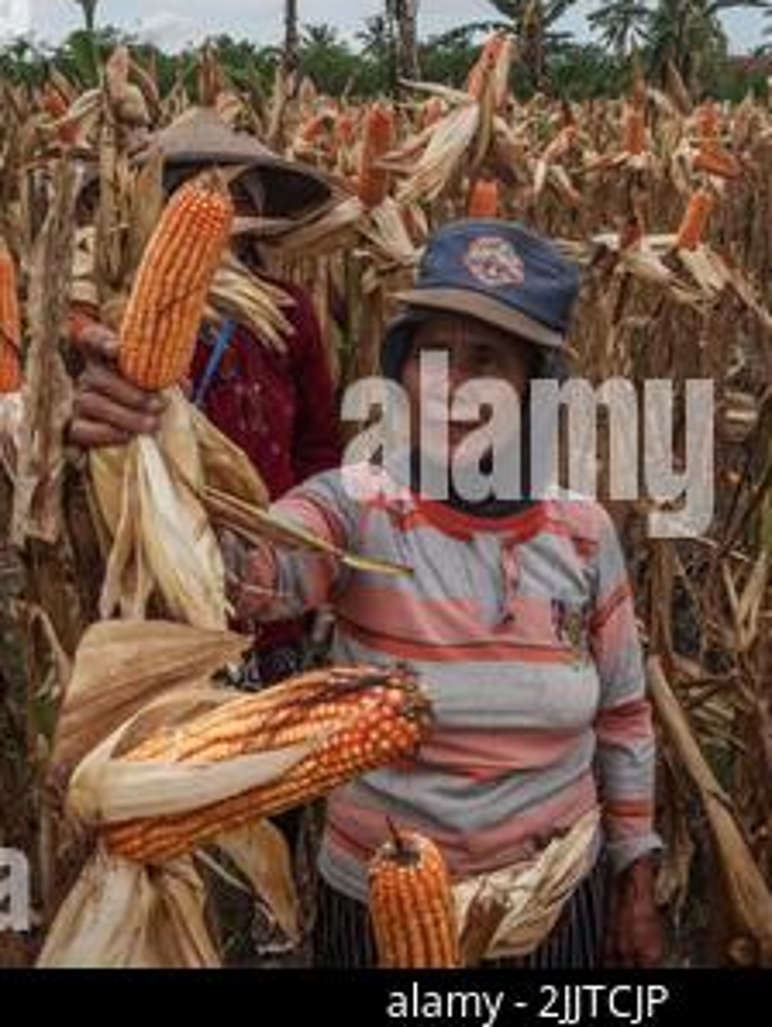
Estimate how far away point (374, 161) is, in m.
3.64
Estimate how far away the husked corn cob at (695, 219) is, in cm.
390.3
